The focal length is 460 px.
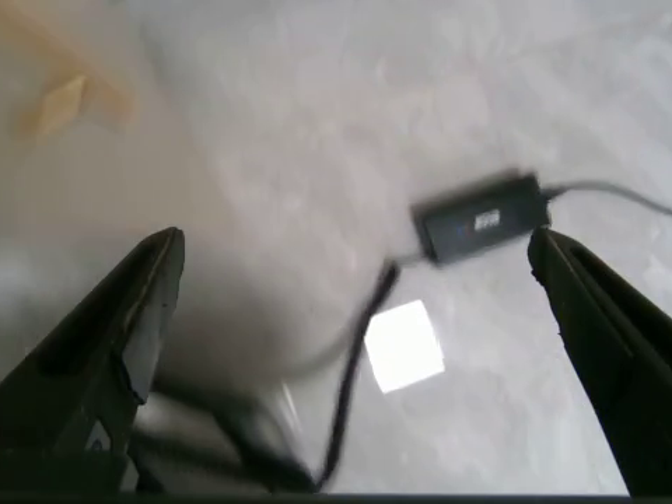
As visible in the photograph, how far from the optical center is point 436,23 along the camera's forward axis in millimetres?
733

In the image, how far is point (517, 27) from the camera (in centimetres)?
73.5

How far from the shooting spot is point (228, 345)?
741mm

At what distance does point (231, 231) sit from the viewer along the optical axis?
2.393 ft

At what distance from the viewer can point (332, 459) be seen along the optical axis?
2.497 ft

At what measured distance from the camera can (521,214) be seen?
0.722 meters

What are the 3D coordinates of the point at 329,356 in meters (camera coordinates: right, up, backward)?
(-0.011, -0.171, -0.751)

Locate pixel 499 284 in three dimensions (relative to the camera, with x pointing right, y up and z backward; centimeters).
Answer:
(26.3, -5.3, -74.6)

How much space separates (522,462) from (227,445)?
0.492m

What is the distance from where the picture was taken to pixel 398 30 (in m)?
0.729

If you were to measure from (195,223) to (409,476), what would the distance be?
0.545 meters

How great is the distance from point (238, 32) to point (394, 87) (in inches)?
10.20

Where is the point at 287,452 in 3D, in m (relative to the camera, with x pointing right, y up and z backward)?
(-0.081, -0.334, -0.757)

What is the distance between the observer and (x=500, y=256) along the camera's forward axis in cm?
74.0

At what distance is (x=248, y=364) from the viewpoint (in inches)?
29.28

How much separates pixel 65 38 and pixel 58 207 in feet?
0.861

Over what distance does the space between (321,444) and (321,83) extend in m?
0.591

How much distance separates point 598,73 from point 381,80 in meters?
0.349
